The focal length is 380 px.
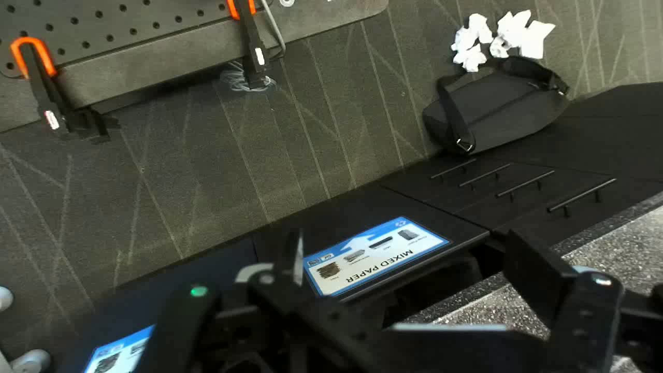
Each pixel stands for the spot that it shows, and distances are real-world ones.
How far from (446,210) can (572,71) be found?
104.8cm

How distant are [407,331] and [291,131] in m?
1.24

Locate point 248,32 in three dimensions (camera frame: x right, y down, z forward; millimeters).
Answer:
(-95, -176, 427)

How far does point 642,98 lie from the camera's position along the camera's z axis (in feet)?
3.89

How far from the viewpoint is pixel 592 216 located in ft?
2.14

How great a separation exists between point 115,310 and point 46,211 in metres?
0.40

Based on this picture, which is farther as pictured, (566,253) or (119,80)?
(566,253)

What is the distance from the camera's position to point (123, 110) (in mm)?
1144

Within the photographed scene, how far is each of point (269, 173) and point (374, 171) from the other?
1.272 ft

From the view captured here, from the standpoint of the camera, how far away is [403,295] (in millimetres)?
739

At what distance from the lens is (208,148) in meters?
1.23

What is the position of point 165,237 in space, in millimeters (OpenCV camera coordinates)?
(-547, 159, 1243)

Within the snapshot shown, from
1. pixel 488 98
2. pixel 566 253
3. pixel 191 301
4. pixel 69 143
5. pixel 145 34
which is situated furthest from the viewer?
pixel 488 98

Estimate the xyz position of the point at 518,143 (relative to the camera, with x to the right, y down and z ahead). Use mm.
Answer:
(584, -141, 1193)

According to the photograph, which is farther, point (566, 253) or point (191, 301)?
point (566, 253)

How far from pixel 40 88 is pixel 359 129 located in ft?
3.50

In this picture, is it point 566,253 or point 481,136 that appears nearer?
point 566,253

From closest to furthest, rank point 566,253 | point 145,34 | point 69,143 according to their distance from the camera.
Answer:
point 145,34, point 566,253, point 69,143

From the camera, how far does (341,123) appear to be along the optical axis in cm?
134.3

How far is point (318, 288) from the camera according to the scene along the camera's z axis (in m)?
0.75

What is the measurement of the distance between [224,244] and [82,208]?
43.8 cm

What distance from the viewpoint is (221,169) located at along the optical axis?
125.7 centimetres

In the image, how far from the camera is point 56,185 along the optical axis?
1128mm
